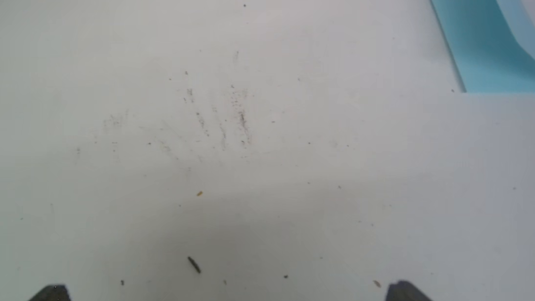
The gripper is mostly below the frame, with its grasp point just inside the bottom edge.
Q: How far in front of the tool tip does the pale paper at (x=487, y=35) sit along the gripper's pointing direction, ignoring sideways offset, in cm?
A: 16.3 centimeters
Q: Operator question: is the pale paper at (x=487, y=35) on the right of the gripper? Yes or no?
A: yes
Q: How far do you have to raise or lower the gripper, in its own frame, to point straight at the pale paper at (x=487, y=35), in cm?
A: up: 2.9 centimeters
